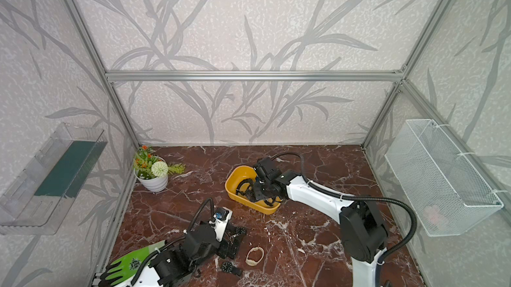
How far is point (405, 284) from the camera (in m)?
0.816
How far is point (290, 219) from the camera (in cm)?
96.8
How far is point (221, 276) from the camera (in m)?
0.833
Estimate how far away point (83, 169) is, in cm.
66.4
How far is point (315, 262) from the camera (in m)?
0.863
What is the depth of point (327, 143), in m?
1.271
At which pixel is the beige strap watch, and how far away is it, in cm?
(251, 262), 83.9 cm
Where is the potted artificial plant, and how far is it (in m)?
(152, 171), 0.940 m
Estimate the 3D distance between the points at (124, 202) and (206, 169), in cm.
38.3
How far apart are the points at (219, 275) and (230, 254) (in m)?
0.183
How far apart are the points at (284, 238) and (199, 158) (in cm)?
56.3
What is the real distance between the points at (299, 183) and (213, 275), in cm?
45.8
